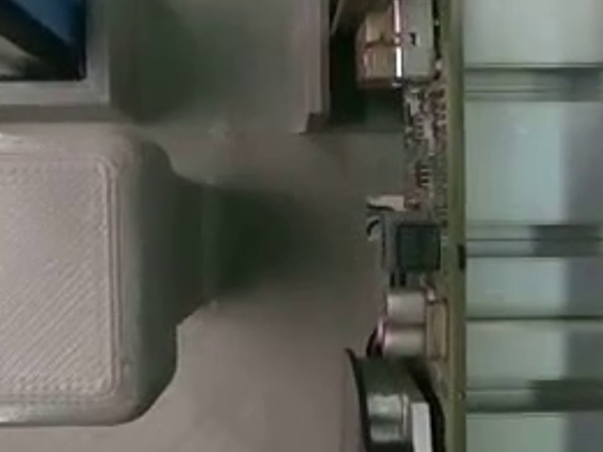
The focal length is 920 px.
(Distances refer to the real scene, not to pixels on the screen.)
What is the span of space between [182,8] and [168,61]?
0.044ft

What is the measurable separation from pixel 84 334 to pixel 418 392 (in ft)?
0.264

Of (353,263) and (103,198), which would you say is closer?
(103,198)

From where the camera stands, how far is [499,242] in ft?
0.757

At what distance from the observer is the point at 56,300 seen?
0.085 meters

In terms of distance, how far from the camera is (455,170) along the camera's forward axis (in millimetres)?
150

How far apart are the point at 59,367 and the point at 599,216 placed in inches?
6.93

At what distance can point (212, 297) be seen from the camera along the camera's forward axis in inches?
8.90

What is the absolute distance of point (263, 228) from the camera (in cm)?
22.5

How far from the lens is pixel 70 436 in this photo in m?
0.225

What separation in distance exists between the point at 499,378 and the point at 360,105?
7.8 centimetres

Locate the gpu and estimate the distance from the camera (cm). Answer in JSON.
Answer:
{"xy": [395, 427], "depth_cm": 15.1}

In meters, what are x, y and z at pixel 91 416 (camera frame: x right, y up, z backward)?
(-0.020, -0.018, -0.087)

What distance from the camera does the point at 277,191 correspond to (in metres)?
0.225

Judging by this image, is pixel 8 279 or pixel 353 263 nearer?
pixel 8 279

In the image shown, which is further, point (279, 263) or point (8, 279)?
point (279, 263)

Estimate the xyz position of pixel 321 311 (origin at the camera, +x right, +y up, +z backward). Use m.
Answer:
(0.005, -0.021, -0.226)

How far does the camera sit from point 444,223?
0.497 feet
